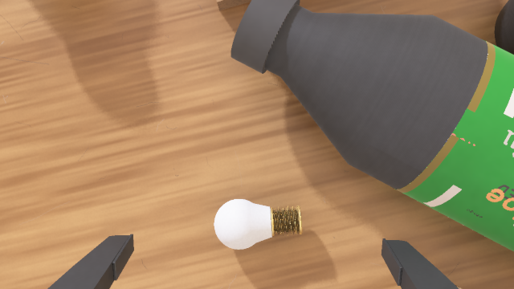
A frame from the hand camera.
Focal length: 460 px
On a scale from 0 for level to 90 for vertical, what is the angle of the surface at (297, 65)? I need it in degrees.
46
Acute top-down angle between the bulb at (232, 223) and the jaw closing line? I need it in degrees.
5
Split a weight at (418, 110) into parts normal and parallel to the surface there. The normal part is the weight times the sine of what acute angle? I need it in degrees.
74
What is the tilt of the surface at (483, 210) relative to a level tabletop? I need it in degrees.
56
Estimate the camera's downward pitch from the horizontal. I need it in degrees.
85
